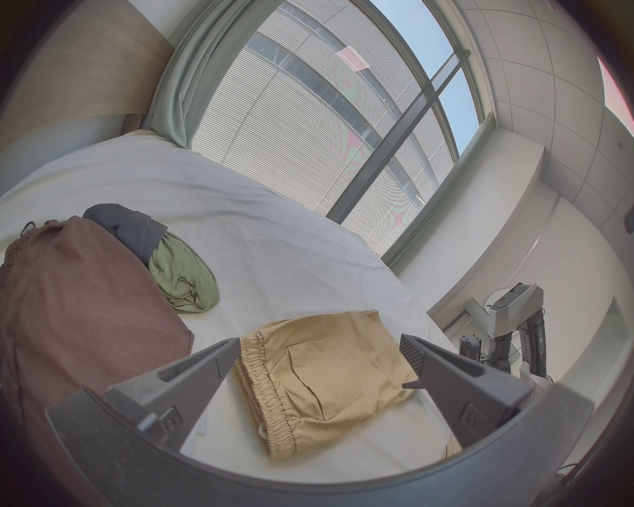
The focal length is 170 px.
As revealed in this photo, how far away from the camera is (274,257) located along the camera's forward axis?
1.527ft

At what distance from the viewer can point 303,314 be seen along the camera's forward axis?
360 mm

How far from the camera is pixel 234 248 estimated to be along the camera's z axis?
38.5 centimetres

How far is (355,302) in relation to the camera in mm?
544

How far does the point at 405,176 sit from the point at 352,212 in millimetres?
714

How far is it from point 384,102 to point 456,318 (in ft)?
8.824

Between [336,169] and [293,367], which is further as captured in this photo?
[336,169]

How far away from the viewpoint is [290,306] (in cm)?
35.6

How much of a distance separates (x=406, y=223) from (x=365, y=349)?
2.049 meters

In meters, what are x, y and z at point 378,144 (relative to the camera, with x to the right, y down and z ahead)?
(0.561, -0.997, 1.352)

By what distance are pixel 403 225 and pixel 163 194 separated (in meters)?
2.260

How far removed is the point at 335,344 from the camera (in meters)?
0.322

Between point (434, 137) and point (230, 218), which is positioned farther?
point (434, 137)

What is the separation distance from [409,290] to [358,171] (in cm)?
152.1

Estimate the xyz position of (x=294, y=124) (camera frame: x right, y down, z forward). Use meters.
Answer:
(-0.153, -0.877, 0.991)

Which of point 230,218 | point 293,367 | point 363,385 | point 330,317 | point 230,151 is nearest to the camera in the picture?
point 293,367

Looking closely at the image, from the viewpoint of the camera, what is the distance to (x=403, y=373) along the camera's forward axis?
1.234 feet

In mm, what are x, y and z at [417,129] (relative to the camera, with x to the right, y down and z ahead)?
(993, -1229, 1302)

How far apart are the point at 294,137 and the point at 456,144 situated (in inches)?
82.18

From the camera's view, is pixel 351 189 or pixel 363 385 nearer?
pixel 363 385

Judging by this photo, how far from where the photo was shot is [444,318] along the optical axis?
200.6 centimetres

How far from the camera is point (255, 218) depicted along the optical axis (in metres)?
0.581

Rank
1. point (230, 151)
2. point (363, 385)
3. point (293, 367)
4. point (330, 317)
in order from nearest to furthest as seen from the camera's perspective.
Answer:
point (293, 367), point (363, 385), point (330, 317), point (230, 151)
